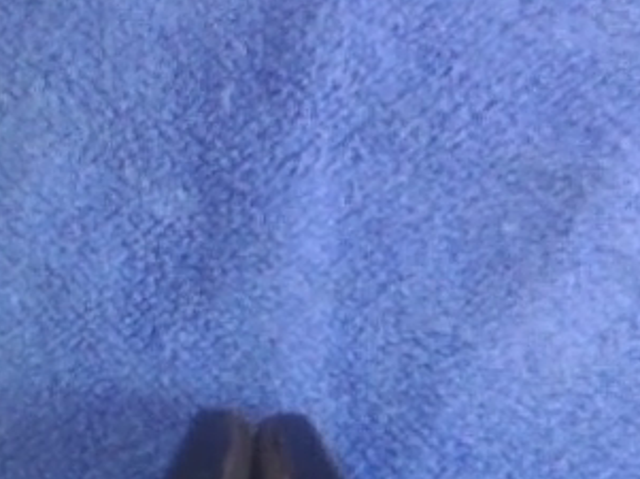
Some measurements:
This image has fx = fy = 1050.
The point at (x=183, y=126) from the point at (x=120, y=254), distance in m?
0.017m
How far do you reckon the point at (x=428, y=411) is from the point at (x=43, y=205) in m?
0.051m
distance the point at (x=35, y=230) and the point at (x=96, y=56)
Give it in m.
0.022m
